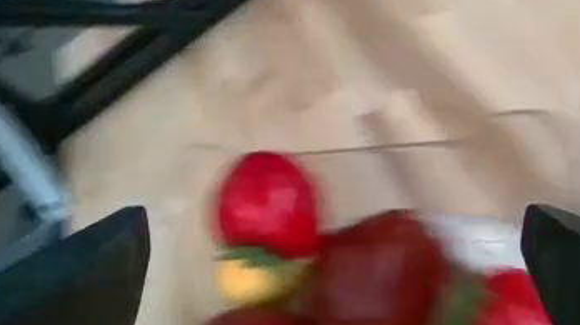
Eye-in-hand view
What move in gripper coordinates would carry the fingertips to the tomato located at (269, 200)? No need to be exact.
1 in left, 3 in down and 7 in forward
